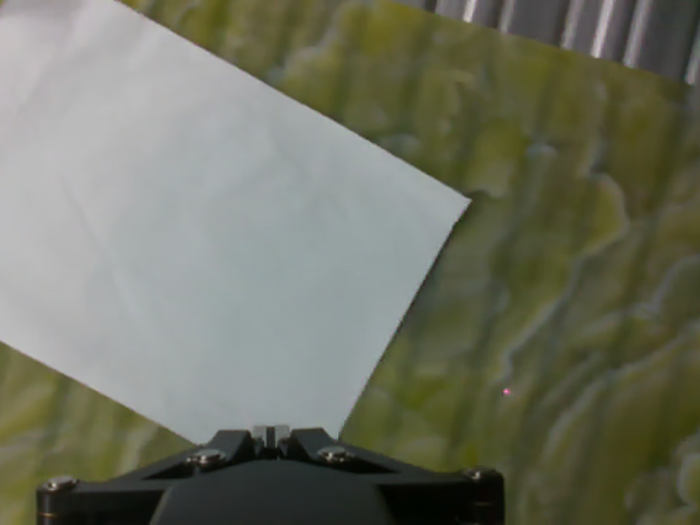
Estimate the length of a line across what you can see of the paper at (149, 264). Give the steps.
Actual size ≈ 20.8 cm
Edges: (86, 383), (250, 77)
Size in the image = √((250 - 86)² + (383 - 77)²) = 347 px
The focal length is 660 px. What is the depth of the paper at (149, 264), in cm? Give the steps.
Depth = focal length · actual size / size in the image = 660 · 20.8 / 347 = 39.6 cm
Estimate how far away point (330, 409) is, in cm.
40.0
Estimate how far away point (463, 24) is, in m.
0.39
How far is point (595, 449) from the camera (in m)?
0.40
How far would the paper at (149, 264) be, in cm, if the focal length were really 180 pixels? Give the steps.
Depth = focal length · actual size / size in the image = 180 · 20.8 / 347 = 10.8 cm
